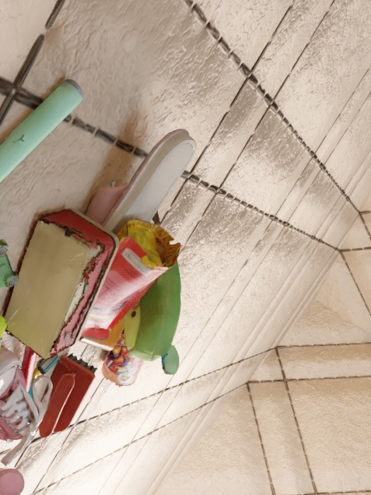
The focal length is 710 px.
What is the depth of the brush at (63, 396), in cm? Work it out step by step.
Opposite edges: (81, 360), (40, 437)
True size across the line of sight ≈ 14.0 cm
Apparent size = √((81 − 40)² + (437 − 360)²) = 87 px
Distance from the camera = focal length × true size ÷ apparent size = 710 × 14.0 ÷ 87 = 114.3 cm
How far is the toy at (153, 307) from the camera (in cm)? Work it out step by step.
Opposite edges: (160, 226), (163, 371)
True size across the line of sight ≈ 21.1 cm
Apparent size = √((163 − 160)² + (371 − 226)²) = 145 px
Distance from the camera = focal length × true size ÷ apparent size = 710 × 21.1 ÷ 145 = 103.3 cm
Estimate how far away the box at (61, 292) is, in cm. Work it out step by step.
Opposite edges: (84, 216), (26, 346)
True size across the line of sight ≈ 16.9 cm
Apparent size = √((84 − 26)² + (346 − 216)²) = 142 px
Distance from the camera = focal length × true size ÷ apparent size = 710 × 16.9 ÷ 142 = 84.5 cm
